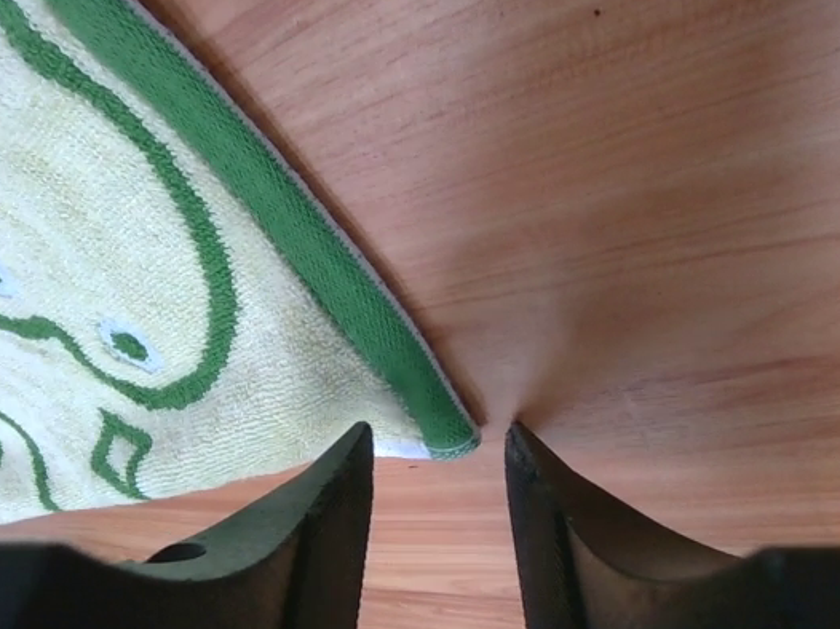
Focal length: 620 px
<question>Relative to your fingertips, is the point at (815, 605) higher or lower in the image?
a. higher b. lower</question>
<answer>b.</answer>
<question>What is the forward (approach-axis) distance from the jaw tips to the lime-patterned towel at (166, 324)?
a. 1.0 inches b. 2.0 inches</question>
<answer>a.</answer>
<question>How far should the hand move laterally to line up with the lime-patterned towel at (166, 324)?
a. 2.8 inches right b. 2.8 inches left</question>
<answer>b.</answer>
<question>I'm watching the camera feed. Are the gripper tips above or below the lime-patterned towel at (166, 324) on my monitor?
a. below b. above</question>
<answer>a.</answer>
